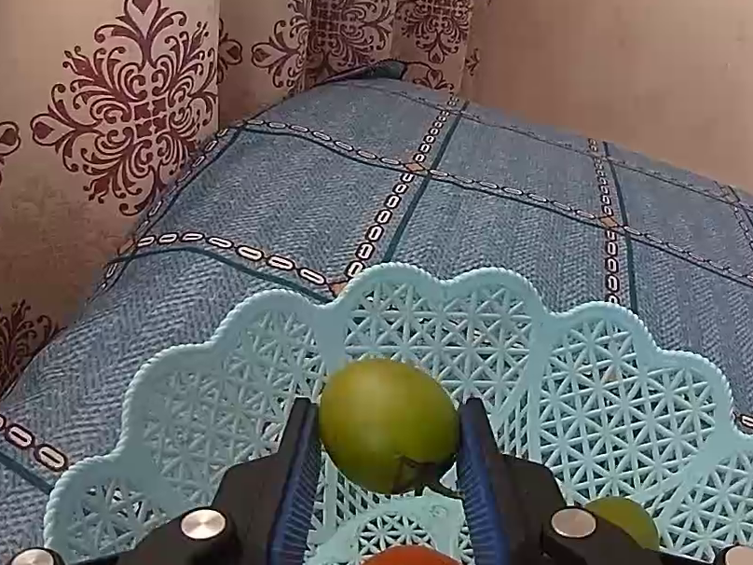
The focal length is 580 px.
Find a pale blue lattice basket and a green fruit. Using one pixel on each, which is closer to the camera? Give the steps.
Pale blue lattice basket: at (622, 370), depth ~ 18.9 cm
Green fruit: at (386, 423), depth ~ 10.8 cm
Depths: 10.8 < 18.9
Closer: green fruit
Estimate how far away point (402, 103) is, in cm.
43.7
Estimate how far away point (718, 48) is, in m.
0.86
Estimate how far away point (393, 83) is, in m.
0.48
